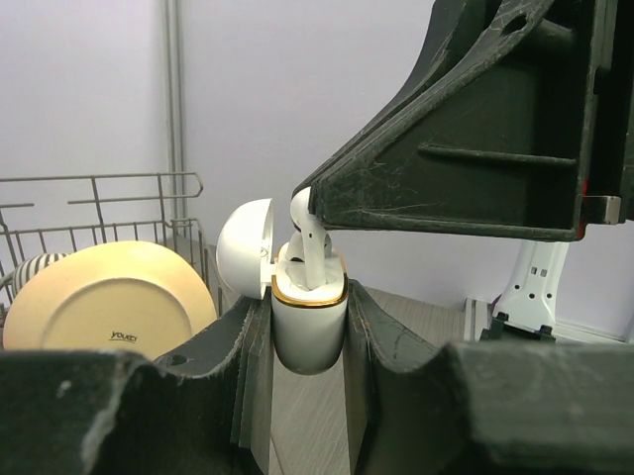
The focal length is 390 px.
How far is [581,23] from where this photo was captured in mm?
112

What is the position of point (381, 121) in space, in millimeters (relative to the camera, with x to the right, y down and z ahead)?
(21, -39, 129)

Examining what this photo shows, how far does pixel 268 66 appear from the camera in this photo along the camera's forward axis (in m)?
0.791

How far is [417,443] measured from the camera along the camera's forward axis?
49 millimetres

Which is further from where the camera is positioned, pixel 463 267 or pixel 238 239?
pixel 463 267

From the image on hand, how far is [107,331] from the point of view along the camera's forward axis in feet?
1.244

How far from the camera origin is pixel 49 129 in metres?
0.659

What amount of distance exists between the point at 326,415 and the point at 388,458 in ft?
1.552

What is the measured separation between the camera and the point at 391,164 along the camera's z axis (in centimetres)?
10.6

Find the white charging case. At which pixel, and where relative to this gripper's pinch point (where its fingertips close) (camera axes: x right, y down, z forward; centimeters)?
(309, 332), offset (0.1, 0.7, -4.3)

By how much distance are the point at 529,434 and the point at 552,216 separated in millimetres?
108

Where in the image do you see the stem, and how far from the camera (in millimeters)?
(315, 259), 108 millimeters

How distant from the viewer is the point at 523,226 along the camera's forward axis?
0.401ft

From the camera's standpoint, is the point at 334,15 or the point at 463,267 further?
the point at 463,267

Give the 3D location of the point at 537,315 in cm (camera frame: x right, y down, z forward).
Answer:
(25.1, 8.7, 44.2)

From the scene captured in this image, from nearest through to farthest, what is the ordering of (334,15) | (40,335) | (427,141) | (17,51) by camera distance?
(427,141), (40,335), (17,51), (334,15)

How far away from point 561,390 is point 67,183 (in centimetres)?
84.2

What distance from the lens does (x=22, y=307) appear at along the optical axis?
0.358 meters

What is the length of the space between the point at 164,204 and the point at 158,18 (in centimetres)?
41.0
